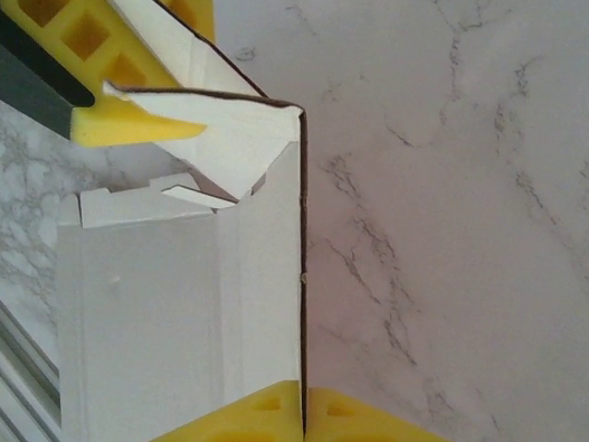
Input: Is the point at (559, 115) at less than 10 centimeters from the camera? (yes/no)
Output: No
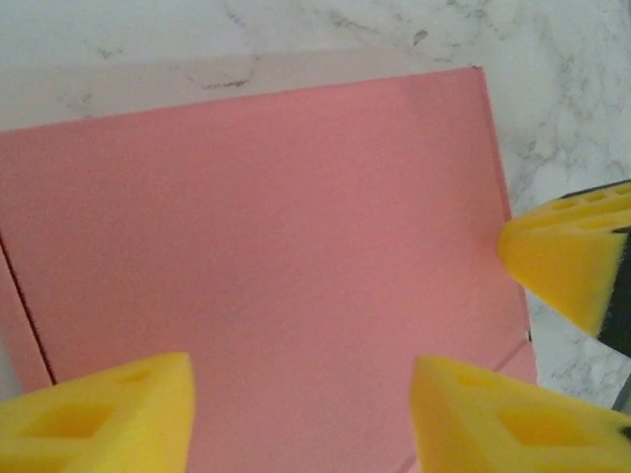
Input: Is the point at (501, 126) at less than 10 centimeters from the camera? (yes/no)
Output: No
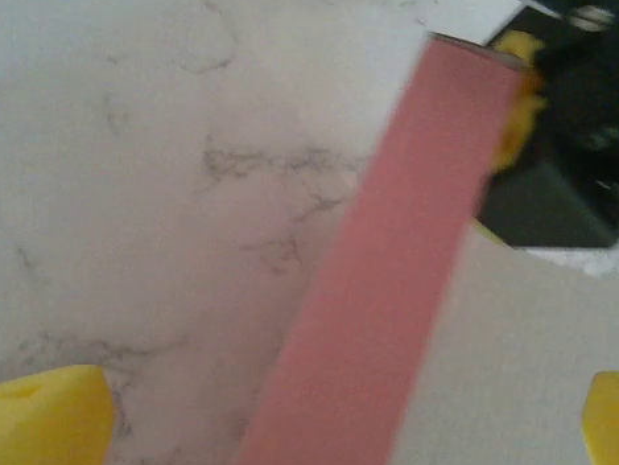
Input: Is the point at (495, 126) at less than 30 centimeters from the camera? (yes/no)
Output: Yes
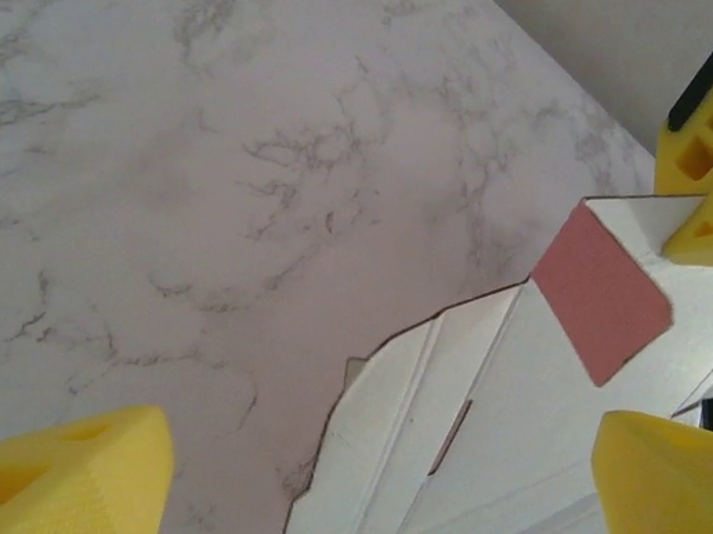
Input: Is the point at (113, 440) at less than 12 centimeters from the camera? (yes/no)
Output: Yes
